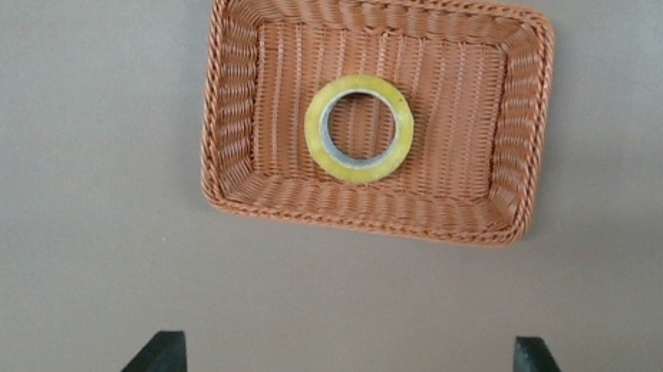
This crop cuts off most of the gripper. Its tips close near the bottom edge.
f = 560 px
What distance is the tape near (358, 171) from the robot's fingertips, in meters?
0.420 meters.
